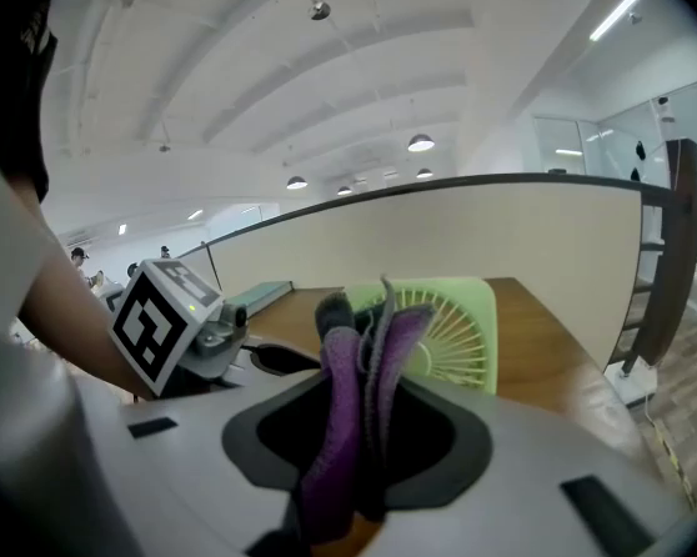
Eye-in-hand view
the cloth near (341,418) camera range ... 8.2 cm.
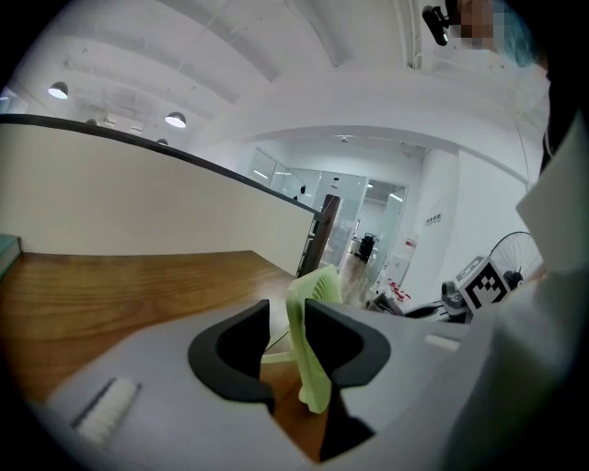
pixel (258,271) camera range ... 41.5 cm.
